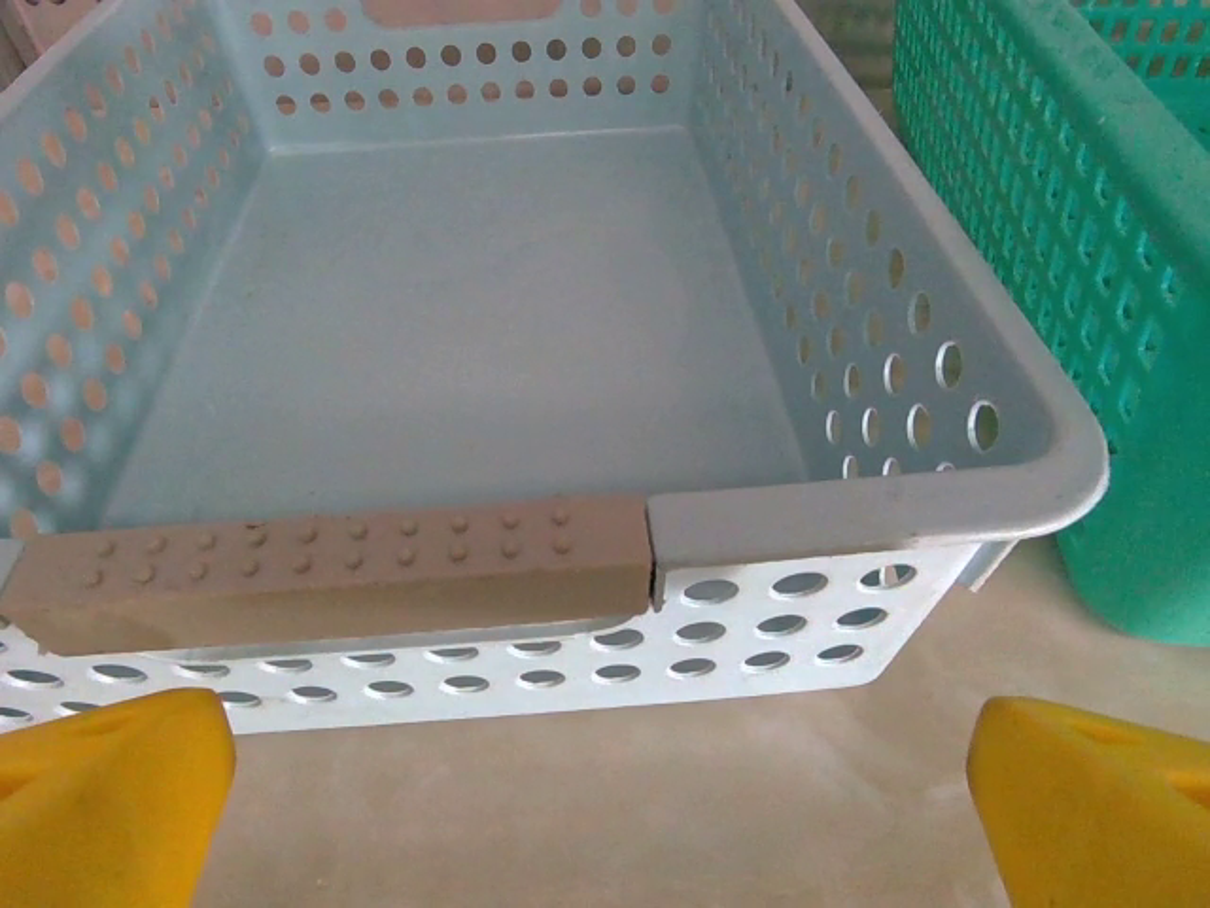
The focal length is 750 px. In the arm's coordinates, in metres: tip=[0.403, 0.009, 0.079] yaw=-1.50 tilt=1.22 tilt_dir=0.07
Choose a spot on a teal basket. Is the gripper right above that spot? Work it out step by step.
Teal basket: pixel (1055, 114)
Spot straight below the gripper: (596, 877)
Error right in the image ≈ 0.102 m
Error up in the image ≈ 0.129 m
Image right, in the arm's axes = (cos(yaw), sin(yaw)) = (cos(-1.50), sin(-1.50)) = (0.071, -0.997)
Image up, in the arm's axes = (-sin(yaw), cos(yaw)) = (0.997, 0.071)
Move = error right · image right + error up · image up = 0.102 · (0.071, -0.997) + 0.129 · (0.997, 0.071) = (0.136, -0.093) m
Goal = tip + move = (0.403, 0.009) + (0.136, -0.093) = (0.539, -0.084) m
Distance to move = √(0.136² + (-0.093)²) = 0.165 m
Lined up (within 0.02 m)? 0.165 ≥ 0.02, so no
